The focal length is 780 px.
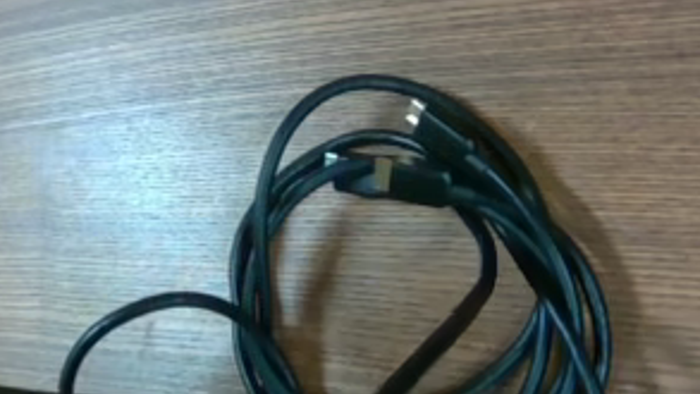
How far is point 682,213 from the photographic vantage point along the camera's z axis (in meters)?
0.263

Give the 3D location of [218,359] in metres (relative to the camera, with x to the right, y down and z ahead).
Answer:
(-0.055, 0.067, 0.313)

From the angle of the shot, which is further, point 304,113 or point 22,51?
point 22,51

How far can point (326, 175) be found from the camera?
0.963 feet

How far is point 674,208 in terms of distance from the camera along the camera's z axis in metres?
0.264

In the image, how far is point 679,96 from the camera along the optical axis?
26.9cm

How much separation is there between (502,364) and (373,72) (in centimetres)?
12.0

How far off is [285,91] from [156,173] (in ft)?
0.224

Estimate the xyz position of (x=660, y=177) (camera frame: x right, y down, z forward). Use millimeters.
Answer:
(100, -5, 267)

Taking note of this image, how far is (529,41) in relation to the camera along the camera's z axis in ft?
0.947

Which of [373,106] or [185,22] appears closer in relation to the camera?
[373,106]

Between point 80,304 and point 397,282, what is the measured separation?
0.150m

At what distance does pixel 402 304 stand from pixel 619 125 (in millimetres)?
96

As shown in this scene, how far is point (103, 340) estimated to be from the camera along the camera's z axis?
333 mm

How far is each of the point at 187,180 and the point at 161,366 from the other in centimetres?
8.1

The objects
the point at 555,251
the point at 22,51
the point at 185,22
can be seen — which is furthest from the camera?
the point at 22,51

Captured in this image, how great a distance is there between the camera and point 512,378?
0.272m

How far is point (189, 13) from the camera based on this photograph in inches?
13.40

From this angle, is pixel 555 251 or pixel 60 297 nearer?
pixel 555 251

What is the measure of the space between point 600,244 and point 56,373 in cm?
23.9

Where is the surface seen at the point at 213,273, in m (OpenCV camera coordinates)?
(-0.057, 0.032, 0.319)

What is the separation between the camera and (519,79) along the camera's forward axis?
11.33 inches

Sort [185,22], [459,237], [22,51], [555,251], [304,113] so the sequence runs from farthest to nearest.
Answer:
[22,51] → [185,22] → [304,113] → [459,237] → [555,251]
